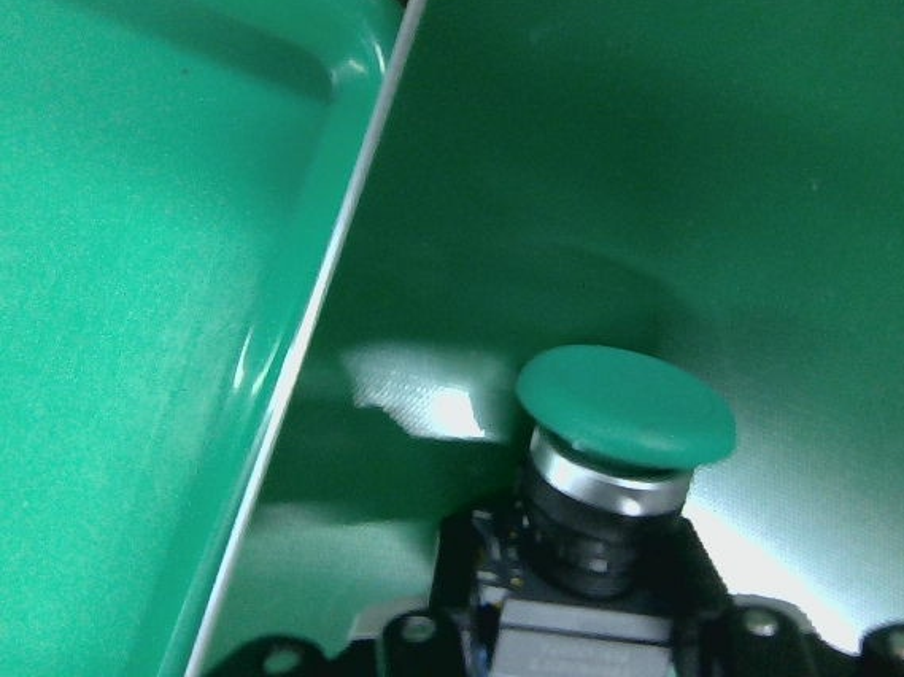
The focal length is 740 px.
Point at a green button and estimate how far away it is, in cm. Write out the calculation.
Pixel: (626, 407)
Edge pixels: (516, 385), (733, 428)
Apparent size = √((733 - 516)² + (428 - 385)²) = 221 px
Real size ≈ 4.0 cm
Distance from the camera = focal length × real size / apparent size = 740 × 4.0 / 221 = 13.4 cm
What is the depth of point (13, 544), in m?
0.204
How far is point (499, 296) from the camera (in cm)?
13.6
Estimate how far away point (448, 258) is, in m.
0.133
